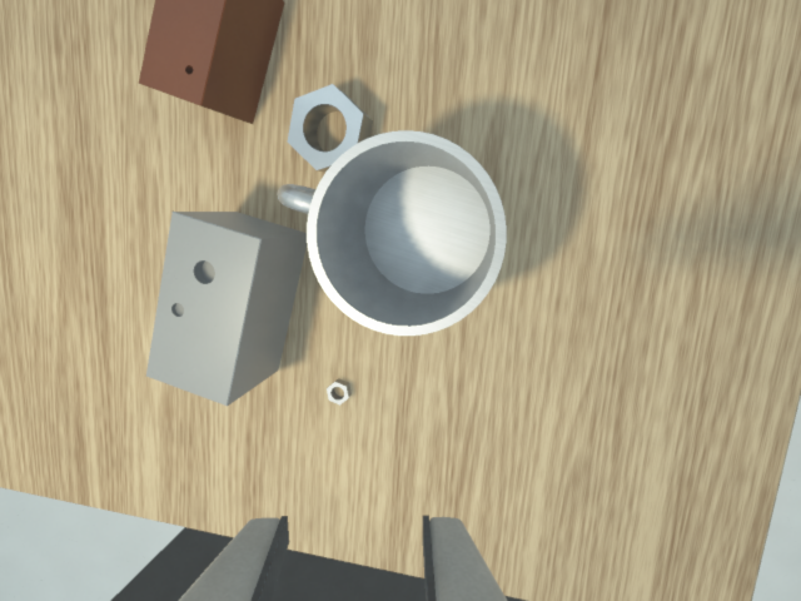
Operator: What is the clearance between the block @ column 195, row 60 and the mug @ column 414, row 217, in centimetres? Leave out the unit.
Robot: 5.3
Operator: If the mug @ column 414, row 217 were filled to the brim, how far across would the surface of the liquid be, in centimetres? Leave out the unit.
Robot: 7.8
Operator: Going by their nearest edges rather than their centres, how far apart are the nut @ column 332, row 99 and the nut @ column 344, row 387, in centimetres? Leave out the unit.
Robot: 12.3
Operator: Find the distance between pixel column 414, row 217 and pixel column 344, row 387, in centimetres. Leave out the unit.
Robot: 11.0
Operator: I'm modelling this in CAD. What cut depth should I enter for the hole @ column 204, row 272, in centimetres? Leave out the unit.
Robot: 0.7
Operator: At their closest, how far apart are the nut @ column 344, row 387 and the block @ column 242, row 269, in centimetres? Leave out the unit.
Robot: 3.5
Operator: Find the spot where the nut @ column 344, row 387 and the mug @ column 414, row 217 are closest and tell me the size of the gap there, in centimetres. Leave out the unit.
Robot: 6.5
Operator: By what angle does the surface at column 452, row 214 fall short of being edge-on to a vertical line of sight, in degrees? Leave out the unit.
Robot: 90
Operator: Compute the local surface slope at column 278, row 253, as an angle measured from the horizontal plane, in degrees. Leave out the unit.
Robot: 90
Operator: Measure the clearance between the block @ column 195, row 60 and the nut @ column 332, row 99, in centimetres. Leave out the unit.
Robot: 3.1
